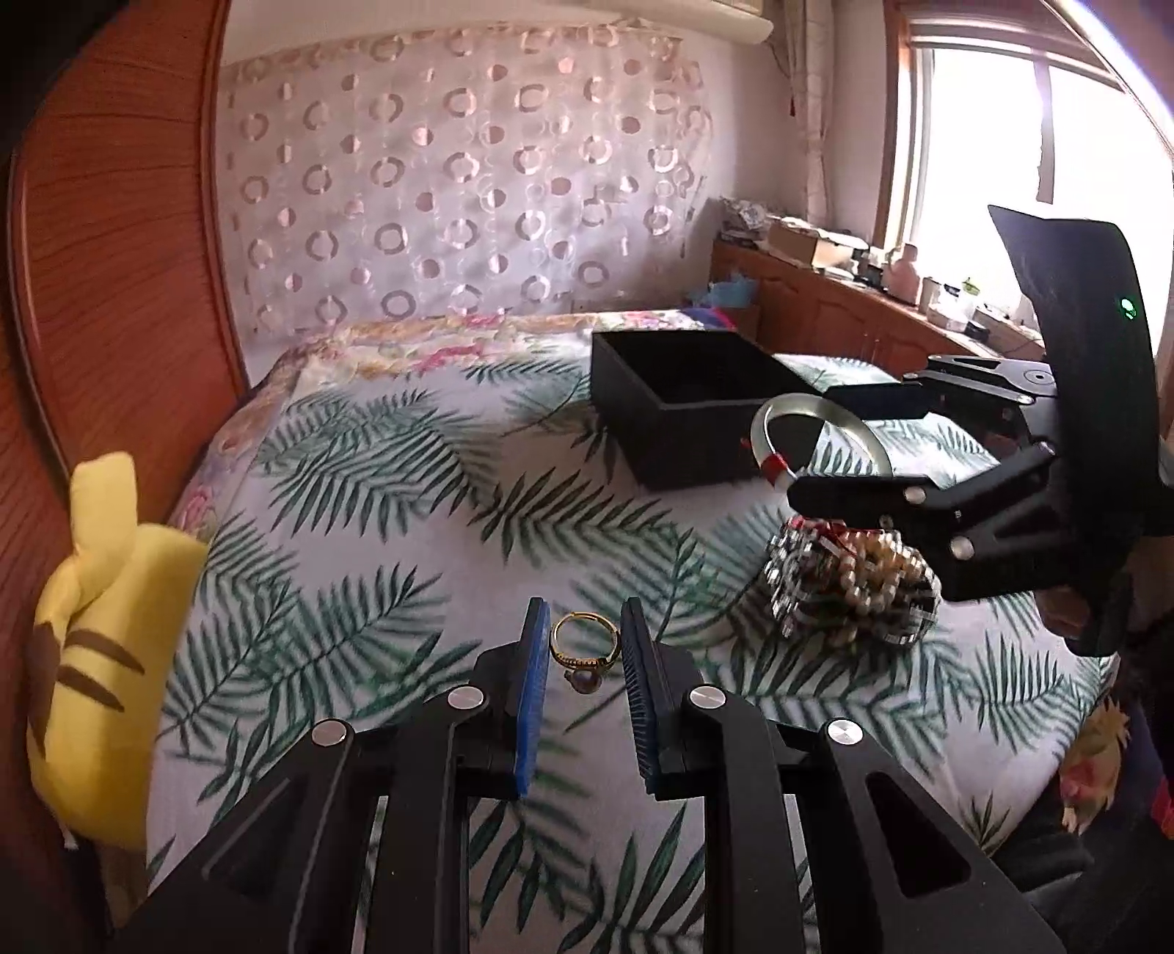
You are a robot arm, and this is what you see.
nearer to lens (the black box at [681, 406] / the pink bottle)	The black box.
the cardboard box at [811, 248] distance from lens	145.2 centimetres.
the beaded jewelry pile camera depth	18.8 centimetres.
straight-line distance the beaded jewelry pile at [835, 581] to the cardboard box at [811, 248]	182.6 centimetres.
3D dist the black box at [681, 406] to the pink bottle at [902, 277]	174.1 centimetres.
